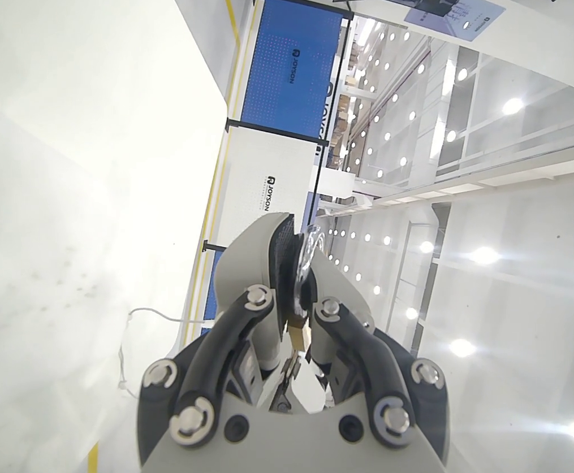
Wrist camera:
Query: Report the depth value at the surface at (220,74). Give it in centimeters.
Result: It's 249.9cm away.
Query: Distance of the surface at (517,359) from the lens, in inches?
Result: Roughly 208.1in.
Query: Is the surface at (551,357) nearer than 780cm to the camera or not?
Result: yep
